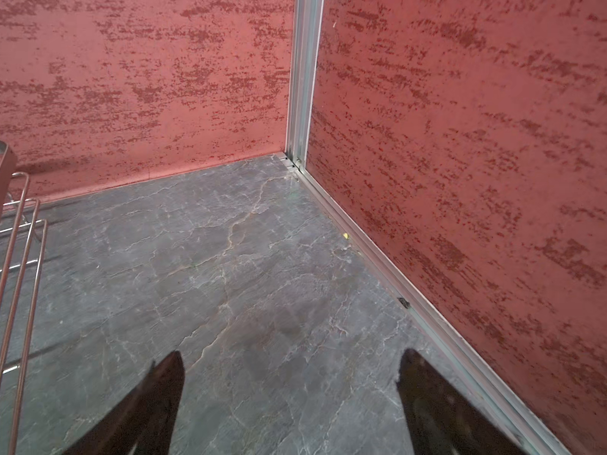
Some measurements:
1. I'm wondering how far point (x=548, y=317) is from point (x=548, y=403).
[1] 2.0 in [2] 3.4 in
2
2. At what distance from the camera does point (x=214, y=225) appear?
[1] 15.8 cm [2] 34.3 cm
2
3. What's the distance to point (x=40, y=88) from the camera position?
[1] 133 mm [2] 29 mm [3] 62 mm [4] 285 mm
4
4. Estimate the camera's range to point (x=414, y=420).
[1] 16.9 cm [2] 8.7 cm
2
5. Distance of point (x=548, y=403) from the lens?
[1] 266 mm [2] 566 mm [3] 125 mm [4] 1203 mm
1
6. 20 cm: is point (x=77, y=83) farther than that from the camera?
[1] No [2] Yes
2
